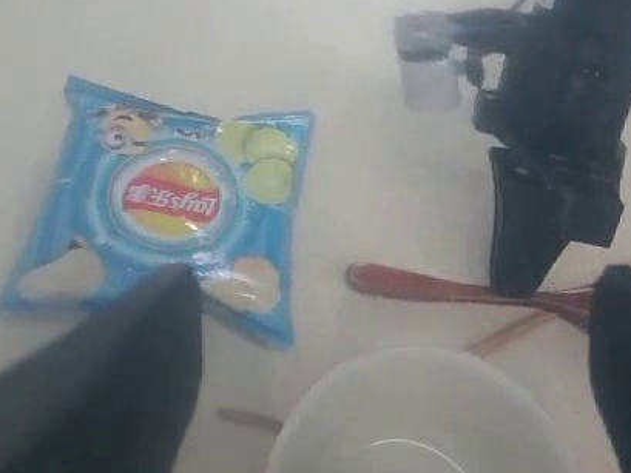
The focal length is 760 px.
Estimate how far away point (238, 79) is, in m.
0.435
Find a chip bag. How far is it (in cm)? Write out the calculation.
Location: (158, 184)
Edge pixels: (49, 195), (290, 224)
Apparent size = sqrt((290 - 49)**2 + (224 - 195)**2) = 243 px
True size ~ 10.5 cm
Depth = focal length * true size / apparent size = 760 * 10.5 / 243 = 32.8 cm
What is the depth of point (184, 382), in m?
0.110
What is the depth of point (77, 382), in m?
0.078
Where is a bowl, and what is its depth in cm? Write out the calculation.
Location: (412, 441)
Edge pixels: (276, 441), (559, 441)
Apparent size = 559 - 276 = 283 px
True size ~ 11.4 cm
Depth = focal length * true size / apparent size = 760 * 11.4 / 283 = 30.6 cm
